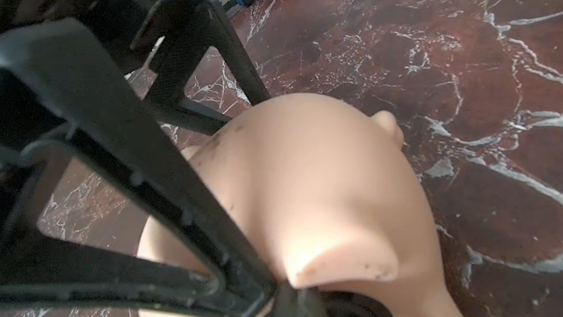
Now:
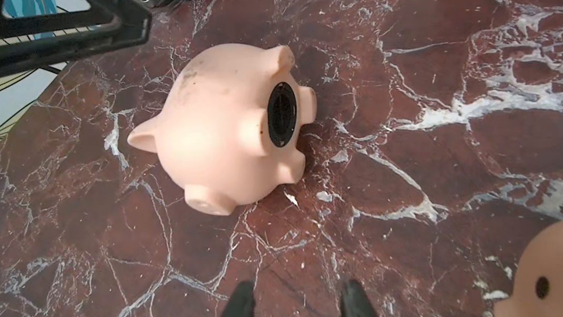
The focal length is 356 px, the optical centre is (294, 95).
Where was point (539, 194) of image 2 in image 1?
out of view
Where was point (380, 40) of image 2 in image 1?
[490, 13]
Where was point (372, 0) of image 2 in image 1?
out of view
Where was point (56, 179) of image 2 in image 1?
[94, 197]
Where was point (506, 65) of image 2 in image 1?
out of view
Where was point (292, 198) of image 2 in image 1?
hidden
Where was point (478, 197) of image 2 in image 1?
out of view
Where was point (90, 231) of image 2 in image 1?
hidden
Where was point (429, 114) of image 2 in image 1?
out of view
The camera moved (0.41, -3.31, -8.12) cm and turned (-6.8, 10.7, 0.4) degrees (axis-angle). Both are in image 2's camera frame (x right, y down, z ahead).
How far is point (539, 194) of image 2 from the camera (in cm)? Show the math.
Same point in image 1: out of view, so can't triangulate
Depth ≈ 21.5 cm
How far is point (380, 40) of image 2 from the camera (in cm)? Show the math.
Same point in image 1: (490, 13)
Lens distortion: small, but non-square pixels can throw off triangulation
Depth ≈ 32.7 cm
